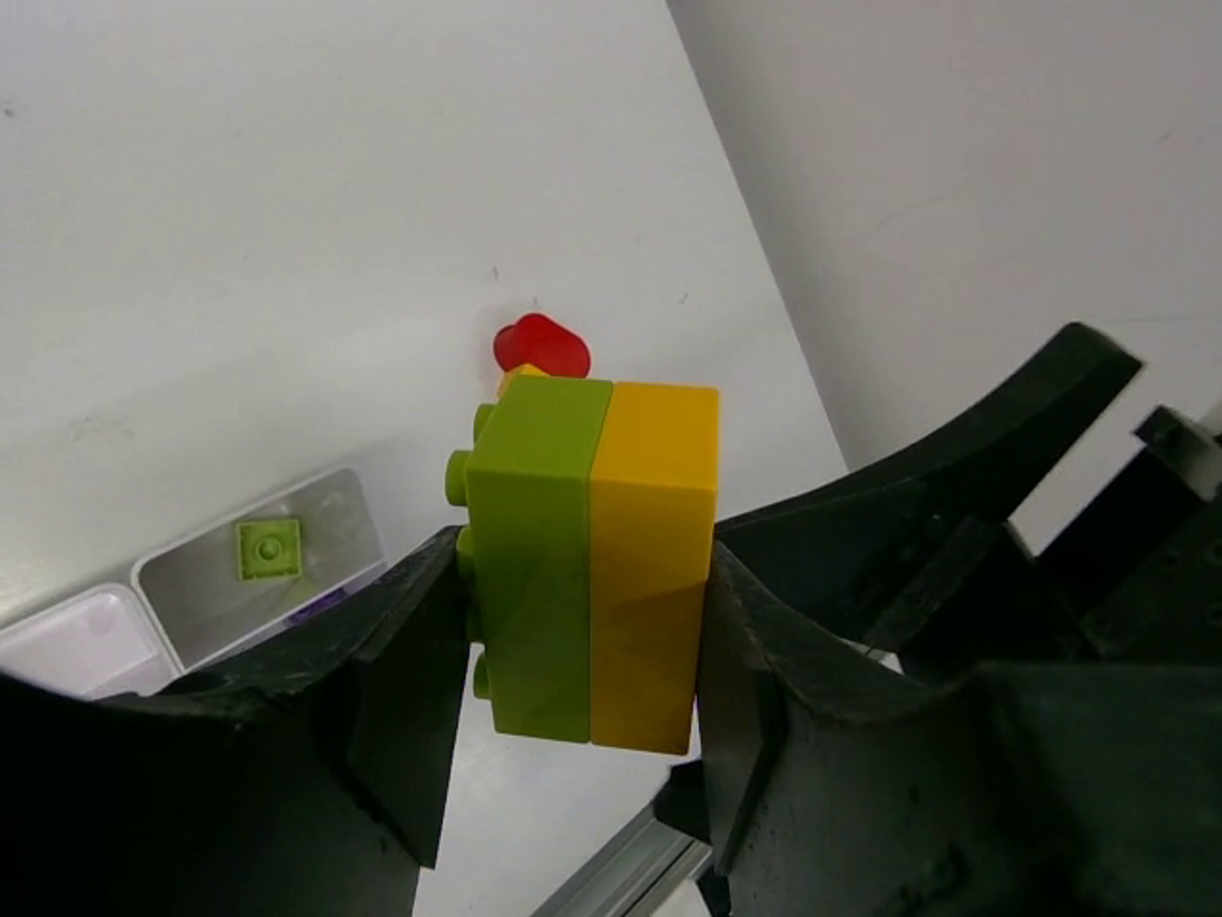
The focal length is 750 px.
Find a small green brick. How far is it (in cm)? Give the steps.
Position in the image: (270, 543)
Opposite edges: (268, 519), (271, 578)
Span in the image = sqrt((271 - 268)^2 + (578 - 519)^2) = 59 px
Physical span: about 3.2 cm
Depth = focal length * physical span / span in the image = 750 * 3.2 / 59 = 40.7 cm
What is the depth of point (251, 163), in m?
0.445
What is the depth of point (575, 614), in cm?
12.8
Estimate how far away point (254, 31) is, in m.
0.455
